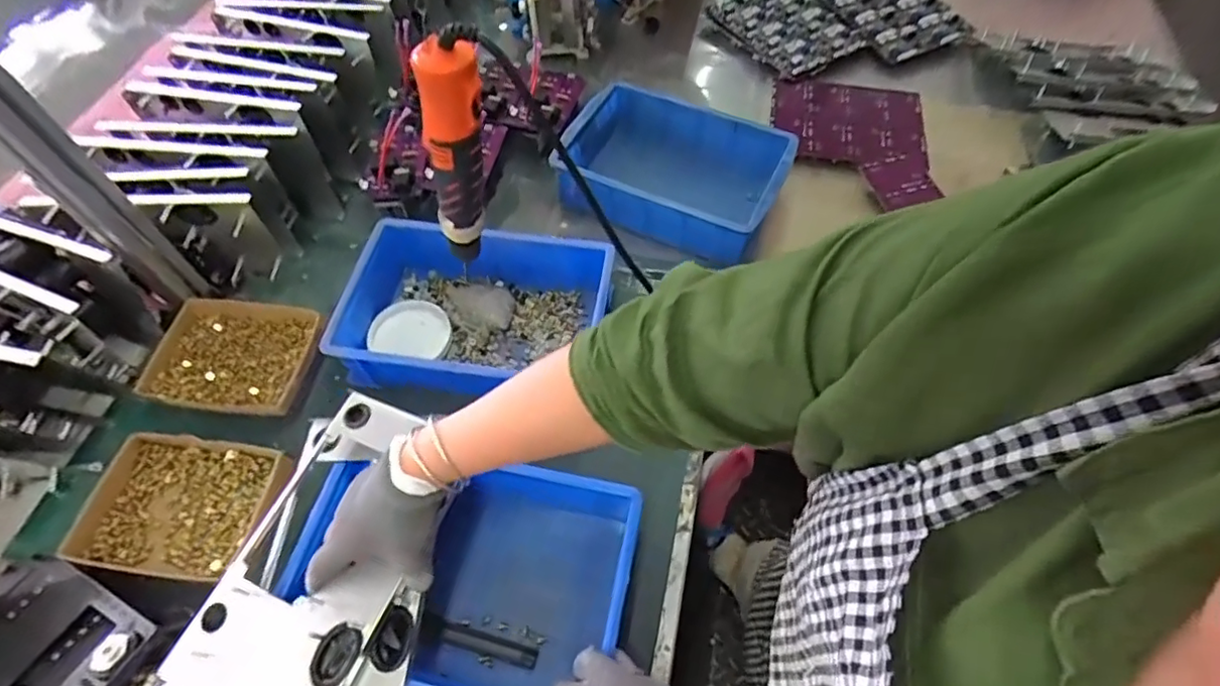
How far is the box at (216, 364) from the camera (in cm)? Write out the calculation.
Edges: (156, 347), (309, 368)
Actual span ~ 18.4 cm
Span in pixels = sqrt((309 - 156)**2 + (368 - 347)**2) = 154 px
Focal length ~ 600 px
Depth = focal length * actual span / span in pixels = 600 * 18.4 / 154 = 71.7 cm
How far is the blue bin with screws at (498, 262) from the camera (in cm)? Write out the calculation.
Edges: (344, 288), (603, 316)
Actual span ~ 31.5 cm
Span in pixels = sqrt((603 - 344)**2 + (316 - 288)**2) = 261 px
Depth = focal length * actual span / span in pixels = 600 * 31.5 / 261 = 72.4 cm
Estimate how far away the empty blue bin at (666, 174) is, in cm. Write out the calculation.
Edges: (565, 130), (772, 206)
Actual span ~ 30.8 cm
Span in pixels = sqrt((772 - 565)**2 + (206 - 130)**2) = 221 px
Depth = focal length * actual span / span in pixels = 600 * 30.8 / 221 = 83.6 cm
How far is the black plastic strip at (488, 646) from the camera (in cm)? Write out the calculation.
Edges: (440, 629), (536, 660)
Actual span ~ 9.7 cm
Span in pixels = sqrt((536 - 440)**2 + (660 - 629)**2) = 101 px
Depth = focal length * actual span / span in pixels = 600 * 9.7 / 101 = 57.6 cm
